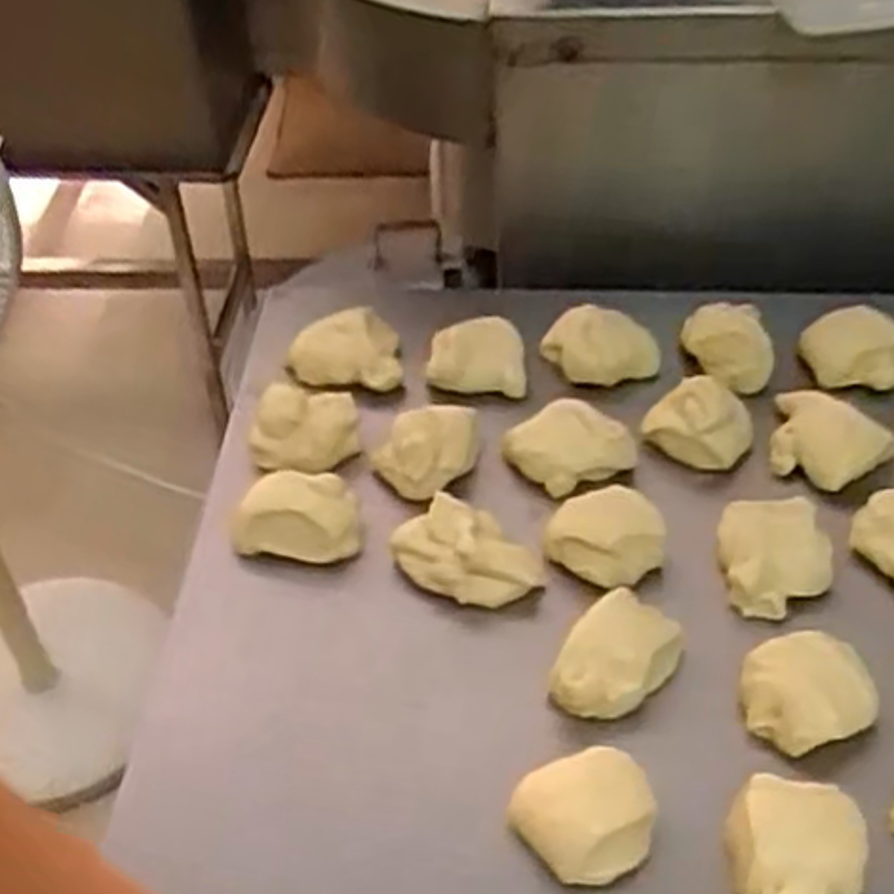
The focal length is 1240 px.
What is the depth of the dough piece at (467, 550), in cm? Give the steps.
Edge pixels: (412, 517), (517, 601)
Real size ≈ 7.3 cm
Size in the image = √((517 − 412)² + (601 − 517)²) = 134 px
Distance from the camera = focal length × real size / size in the image = 1240 × 7.3 / 134 = 67.6 cm
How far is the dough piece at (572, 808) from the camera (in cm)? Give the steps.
Edge pixels: (506, 814), (657, 814)
Real size ≈ 6.7 cm
Size in the image = 657 − 506 = 151 px
Distance from the camera = focal length × real size / size in the image = 1240 × 6.7 / 151 = 55.0 cm
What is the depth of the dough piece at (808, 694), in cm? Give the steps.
Edge pixels: (738, 694), (878, 694)
Real size ≈ 6.8 cm
Size in the image = 878 − 738 = 140 px
Distance from the camera = focal length × real size / size in the image = 1240 × 6.8 / 140 = 60.2 cm
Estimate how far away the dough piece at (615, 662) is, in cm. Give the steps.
Edge pixels: (650, 604), (578, 718)
Real size ≈ 6.7 cm
Size in the image = √((650 − 578)² + (718 − 604)²) = 135 px
Distance from the camera = focal length × real size / size in the image = 1240 × 6.7 / 135 = 61.5 cm
